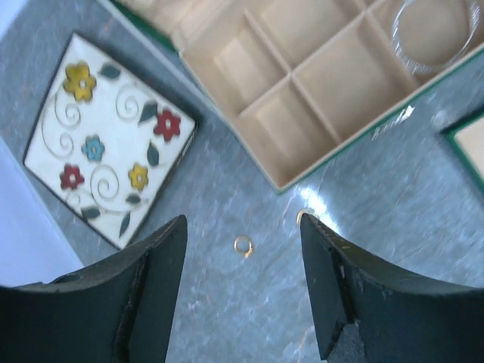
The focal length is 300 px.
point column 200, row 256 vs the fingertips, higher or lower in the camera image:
Lower.
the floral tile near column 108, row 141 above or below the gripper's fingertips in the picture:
Above.
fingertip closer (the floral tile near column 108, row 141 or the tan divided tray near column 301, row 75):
The tan divided tray.
